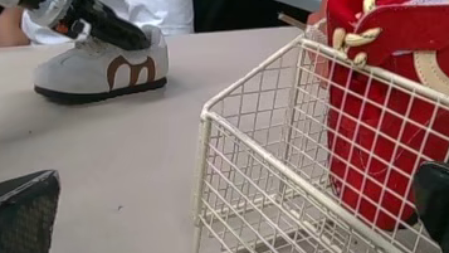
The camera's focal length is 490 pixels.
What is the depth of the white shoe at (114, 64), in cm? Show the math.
Actual span ≈ 14.6 cm
Edge pixels: (35, 80), (168, 54)
Span in the image = √((168 − 35)² + (80 − 54)²) = 136 px
Depth = focal length × actual span ÷ span in the image = 490 × 14.6 ÷ 136 = 52.6 cm
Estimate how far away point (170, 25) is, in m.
0.891
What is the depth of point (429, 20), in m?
0.219
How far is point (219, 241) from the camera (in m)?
0.312
